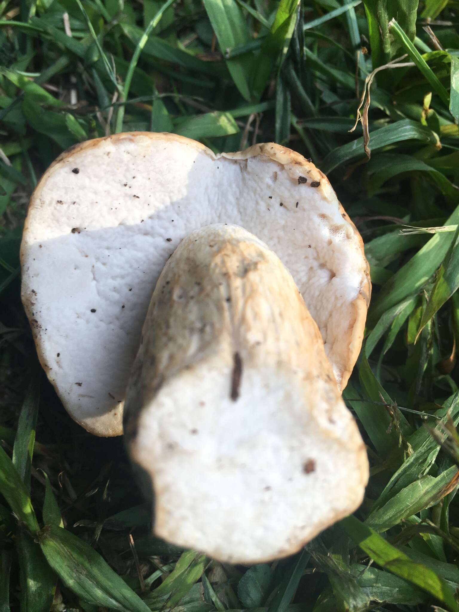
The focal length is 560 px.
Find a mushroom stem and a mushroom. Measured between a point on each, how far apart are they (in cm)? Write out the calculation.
Mushroom stem: at (239, 405), depth ≈ 11.1 cm
Mushroom: at (138, 235), depth ≈ 14.4 cm
Difference in the image plane ≈ 4.6 cm
Depth difference = 14.4 − 11.1 = 3.3 cm
Total distance = √(difference in the image plane² + depth difference²) = √(4.6² + 3.3²) = 5.7 cm
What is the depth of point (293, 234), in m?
0.145
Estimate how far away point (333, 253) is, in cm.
14.2
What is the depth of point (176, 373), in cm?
11.1
